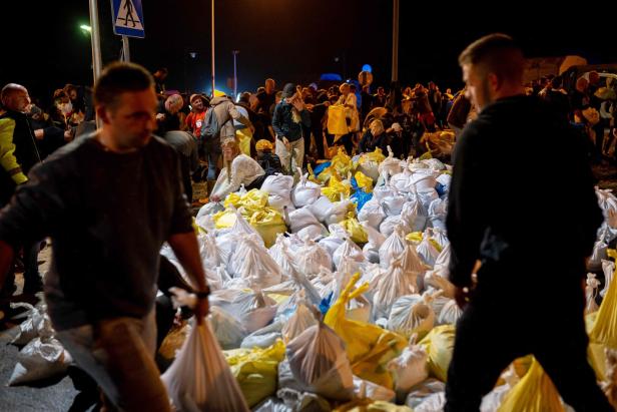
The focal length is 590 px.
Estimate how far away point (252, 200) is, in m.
6.30
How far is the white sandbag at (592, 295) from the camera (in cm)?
367.2
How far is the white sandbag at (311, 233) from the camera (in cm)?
594.5
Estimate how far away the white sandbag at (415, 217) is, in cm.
610.9
